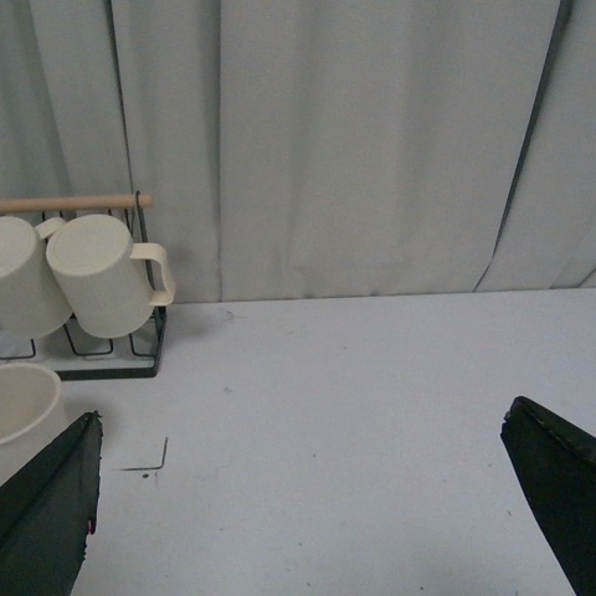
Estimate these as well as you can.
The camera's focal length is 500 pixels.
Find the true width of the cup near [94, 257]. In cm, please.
9.3

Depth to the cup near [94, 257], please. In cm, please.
42.2

